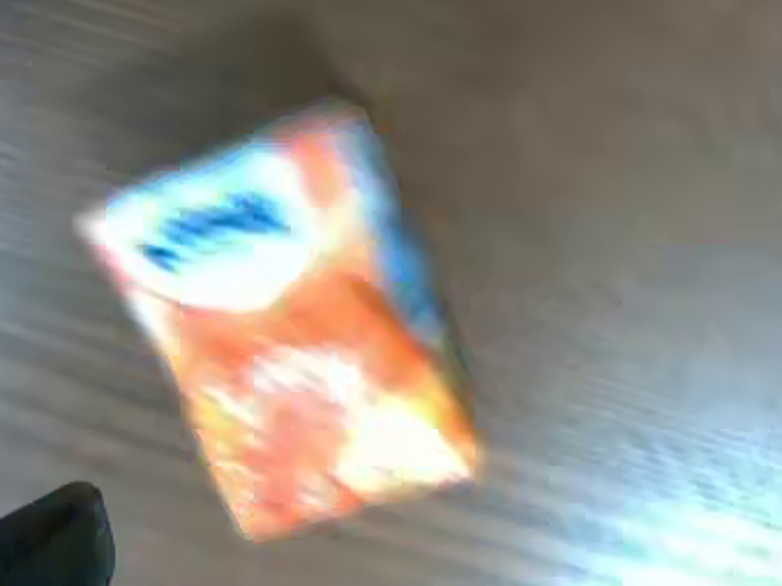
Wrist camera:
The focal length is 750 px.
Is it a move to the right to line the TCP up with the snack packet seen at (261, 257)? no
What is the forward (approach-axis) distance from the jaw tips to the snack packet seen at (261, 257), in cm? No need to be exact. 5 cm
